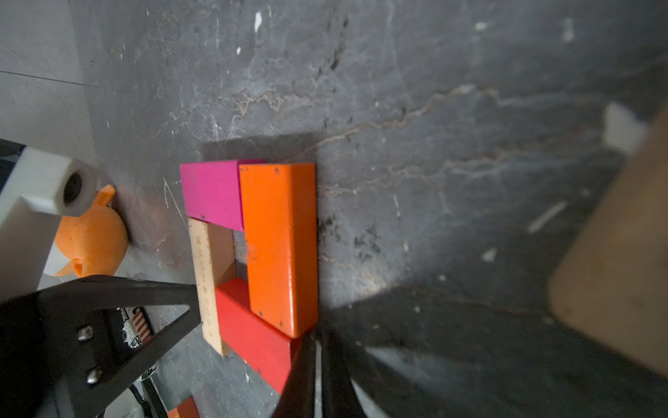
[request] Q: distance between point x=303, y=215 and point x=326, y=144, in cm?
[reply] ~2.5 cm
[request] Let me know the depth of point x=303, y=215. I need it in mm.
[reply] ~85 mm
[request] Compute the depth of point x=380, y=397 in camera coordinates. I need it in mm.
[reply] ~86 mm
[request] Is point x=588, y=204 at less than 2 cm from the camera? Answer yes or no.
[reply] no
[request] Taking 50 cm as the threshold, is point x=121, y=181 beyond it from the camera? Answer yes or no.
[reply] no
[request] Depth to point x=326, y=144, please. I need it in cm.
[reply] ~8.4 cm
